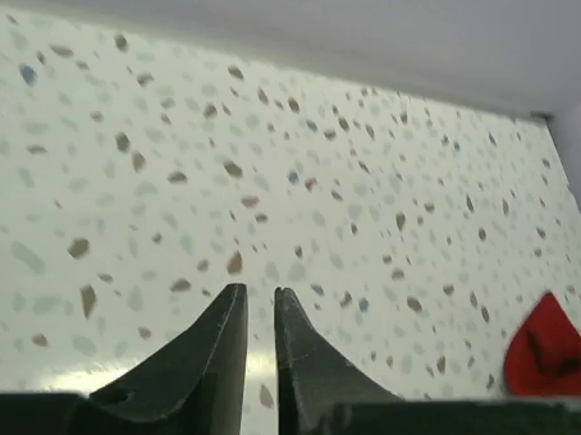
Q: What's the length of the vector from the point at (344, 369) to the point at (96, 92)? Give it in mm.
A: 460 millimeters
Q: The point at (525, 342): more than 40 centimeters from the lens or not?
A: yes
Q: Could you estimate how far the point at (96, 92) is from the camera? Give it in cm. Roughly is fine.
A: 48 centimeters
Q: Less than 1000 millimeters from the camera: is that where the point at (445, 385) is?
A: yes
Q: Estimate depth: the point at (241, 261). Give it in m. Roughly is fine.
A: 0.48 meters
